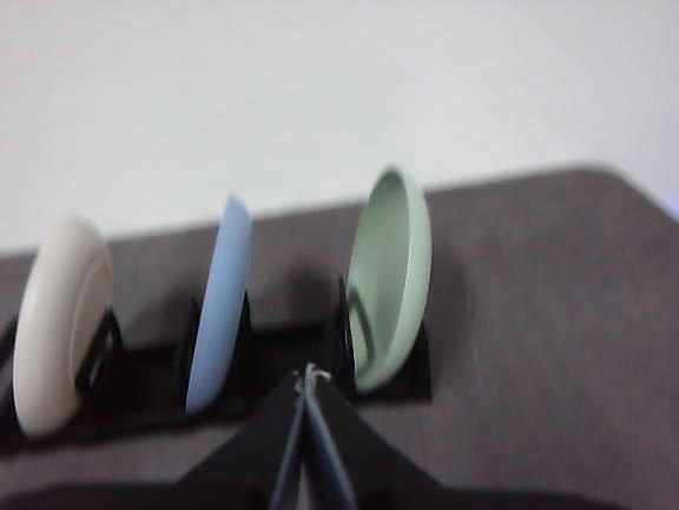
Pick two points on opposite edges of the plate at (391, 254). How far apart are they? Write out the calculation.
Physical span ≈ 18.3 cm
Opposite edges: (372, 389), (403, 174)
Span in the image = √((403 − 372)² + (389 − 174)²) = 217 px
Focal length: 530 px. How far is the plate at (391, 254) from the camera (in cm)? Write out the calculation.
Distance from the camera = focal length × physical span ÷ span in the image = 530 × 18.3 ÷ 217 = 44.7 cm
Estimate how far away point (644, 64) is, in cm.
72.2
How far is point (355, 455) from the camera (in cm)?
8.9
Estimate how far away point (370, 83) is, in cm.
72.1
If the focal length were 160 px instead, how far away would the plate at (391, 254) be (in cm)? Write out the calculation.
Distance from the camera = focal length × physical span ÷ span in the image = 160 × 18.3 ÷ 217 = 13.5 cm
